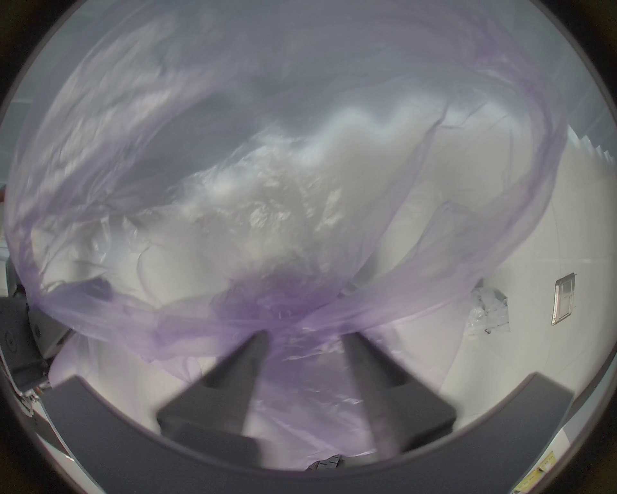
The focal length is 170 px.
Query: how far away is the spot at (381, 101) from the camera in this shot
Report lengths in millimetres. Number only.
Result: 183
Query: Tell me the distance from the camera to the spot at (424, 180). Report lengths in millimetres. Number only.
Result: 219
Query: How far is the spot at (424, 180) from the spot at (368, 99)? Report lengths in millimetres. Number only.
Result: 152
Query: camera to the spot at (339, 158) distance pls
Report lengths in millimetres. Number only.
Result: 232
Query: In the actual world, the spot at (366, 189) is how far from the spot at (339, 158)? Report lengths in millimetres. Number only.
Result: 64
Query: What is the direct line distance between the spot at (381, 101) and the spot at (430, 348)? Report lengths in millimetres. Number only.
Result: 390
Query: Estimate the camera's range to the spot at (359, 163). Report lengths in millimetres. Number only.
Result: 231
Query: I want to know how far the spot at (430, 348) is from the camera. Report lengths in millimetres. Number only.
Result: 205
